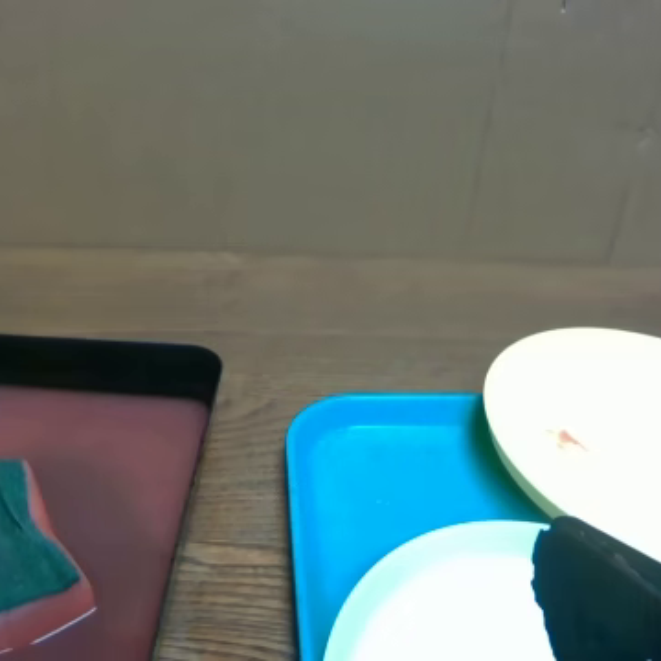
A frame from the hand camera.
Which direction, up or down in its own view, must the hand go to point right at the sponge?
Direction: down.

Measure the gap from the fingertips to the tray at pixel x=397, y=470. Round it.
Around 26 cm, I'd say.

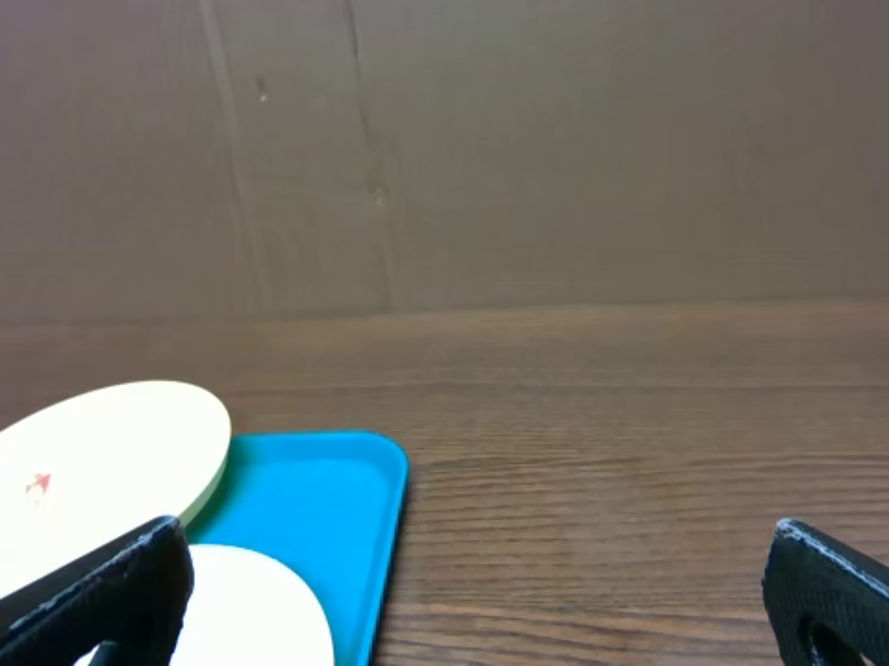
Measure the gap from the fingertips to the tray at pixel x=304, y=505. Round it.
Around 31 cm, I'd say.

